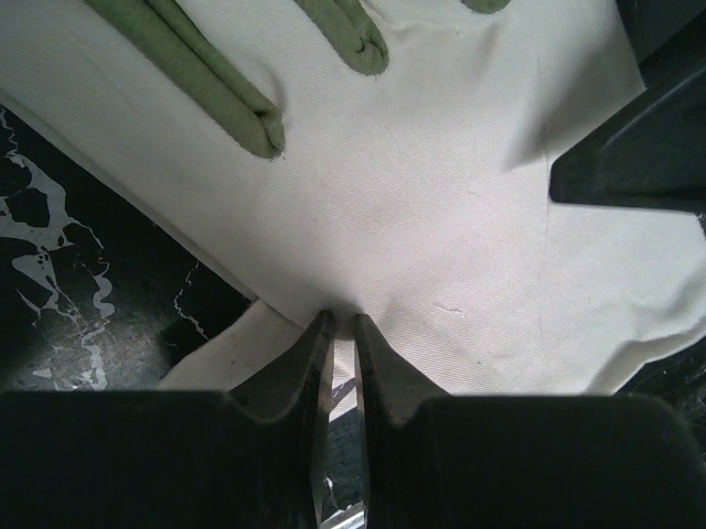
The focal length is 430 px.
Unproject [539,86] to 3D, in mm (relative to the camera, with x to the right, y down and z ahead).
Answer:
(68, -63, 148)

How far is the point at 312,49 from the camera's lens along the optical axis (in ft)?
0.391

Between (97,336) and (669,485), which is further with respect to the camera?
(97,336)

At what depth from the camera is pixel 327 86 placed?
0.124 meters

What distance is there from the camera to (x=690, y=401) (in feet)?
0.910

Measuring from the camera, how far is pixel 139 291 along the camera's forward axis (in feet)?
0.432

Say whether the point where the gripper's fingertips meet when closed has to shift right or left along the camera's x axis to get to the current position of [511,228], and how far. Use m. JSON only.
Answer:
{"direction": "right", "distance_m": 0.065}

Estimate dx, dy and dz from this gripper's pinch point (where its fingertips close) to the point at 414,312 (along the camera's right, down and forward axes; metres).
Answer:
(0.027, -0.002, 0.012)

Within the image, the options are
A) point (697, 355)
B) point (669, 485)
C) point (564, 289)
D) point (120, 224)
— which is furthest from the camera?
point (697, 355)

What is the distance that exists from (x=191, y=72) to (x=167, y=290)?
0.064m

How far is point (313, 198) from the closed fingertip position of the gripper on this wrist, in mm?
44

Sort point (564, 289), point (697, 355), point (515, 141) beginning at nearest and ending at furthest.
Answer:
point (515, 141), point (564, 289), point (697, 355)

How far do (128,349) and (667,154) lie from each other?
0.535 ft

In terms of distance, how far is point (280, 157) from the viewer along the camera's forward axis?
0.415 ft

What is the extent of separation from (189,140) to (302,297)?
60 millimetres

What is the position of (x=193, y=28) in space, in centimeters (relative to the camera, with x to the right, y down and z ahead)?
(-3.8, -6.1, 10.8)

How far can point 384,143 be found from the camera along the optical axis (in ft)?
0.442

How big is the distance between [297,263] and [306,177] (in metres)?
0.028

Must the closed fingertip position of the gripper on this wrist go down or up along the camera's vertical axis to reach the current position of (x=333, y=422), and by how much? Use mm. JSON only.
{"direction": "down", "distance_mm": 46}

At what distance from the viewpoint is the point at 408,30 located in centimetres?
12.6

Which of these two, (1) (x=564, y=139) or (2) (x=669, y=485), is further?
(1) (x=564, y=139)

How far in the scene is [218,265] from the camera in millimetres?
137

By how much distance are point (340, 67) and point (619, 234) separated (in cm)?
14.5

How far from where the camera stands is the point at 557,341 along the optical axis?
19.8cm

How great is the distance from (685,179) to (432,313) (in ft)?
0.285

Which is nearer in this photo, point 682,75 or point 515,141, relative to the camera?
point 682,75

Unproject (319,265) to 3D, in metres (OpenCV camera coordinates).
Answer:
(-0.008, -0.001, 0.142)
